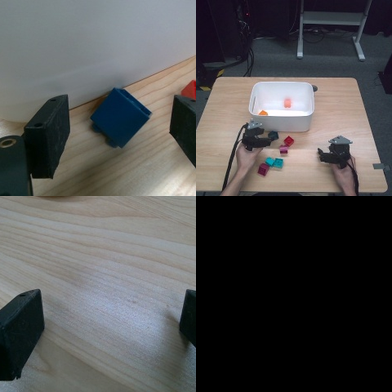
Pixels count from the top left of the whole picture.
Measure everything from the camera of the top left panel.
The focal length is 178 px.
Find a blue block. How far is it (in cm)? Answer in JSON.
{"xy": [120, 117], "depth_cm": 12.0}
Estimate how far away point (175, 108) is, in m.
0.096
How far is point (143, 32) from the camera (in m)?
0.095
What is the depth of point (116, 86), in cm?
14.2
